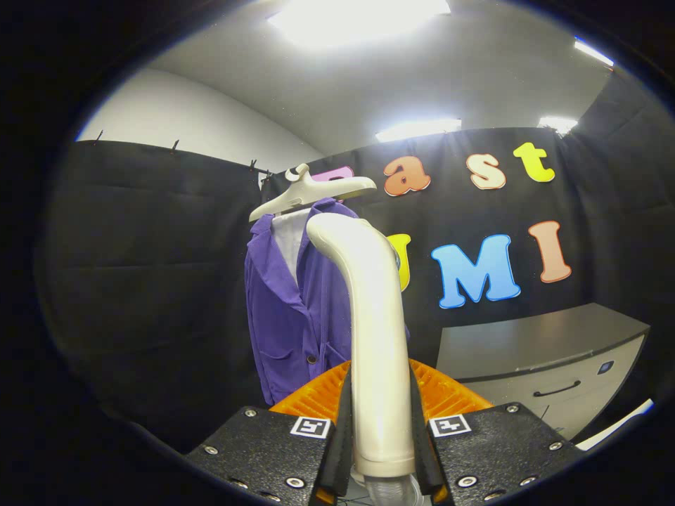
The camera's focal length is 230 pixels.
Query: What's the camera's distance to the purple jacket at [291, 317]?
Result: 0.486 m
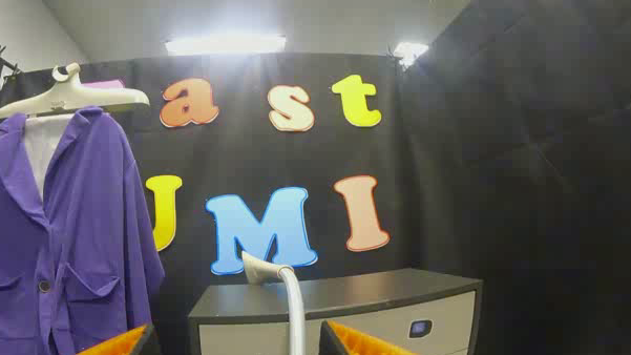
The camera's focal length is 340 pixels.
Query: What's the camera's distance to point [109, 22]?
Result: 2.584 m
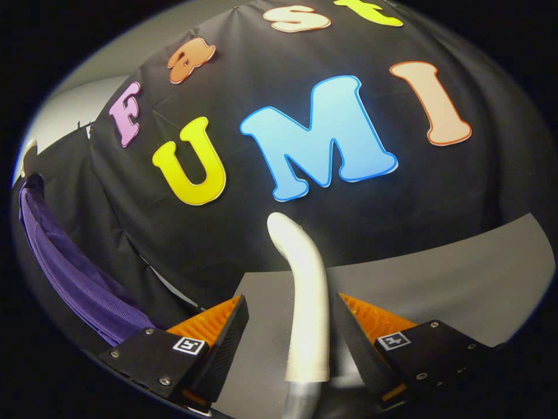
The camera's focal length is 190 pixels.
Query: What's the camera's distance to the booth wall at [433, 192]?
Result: 0.372 m
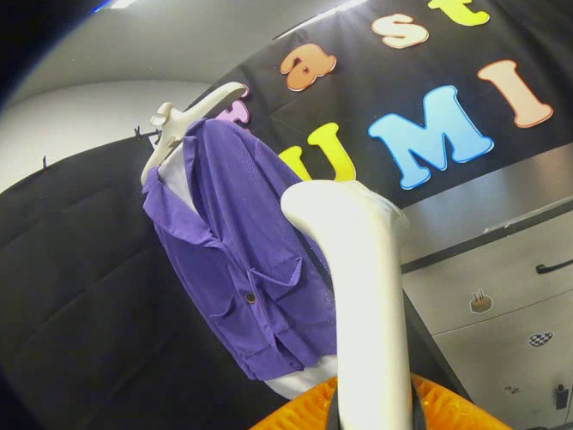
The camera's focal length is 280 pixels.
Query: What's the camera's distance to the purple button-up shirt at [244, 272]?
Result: 0.489 m
